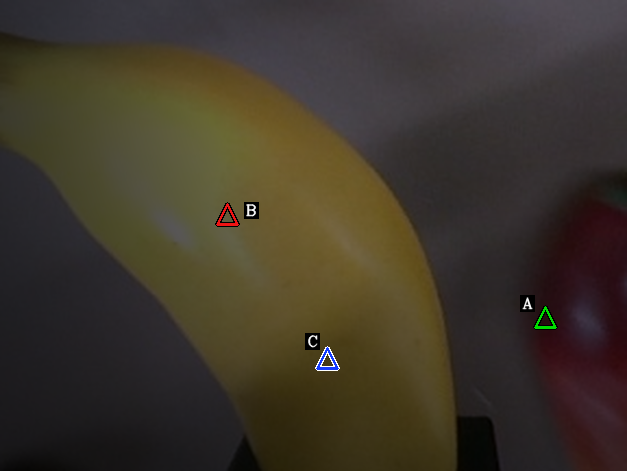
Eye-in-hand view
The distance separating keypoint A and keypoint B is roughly 13.9 cm.
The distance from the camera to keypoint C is 14.0 cm.
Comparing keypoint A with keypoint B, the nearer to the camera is keypoint B.
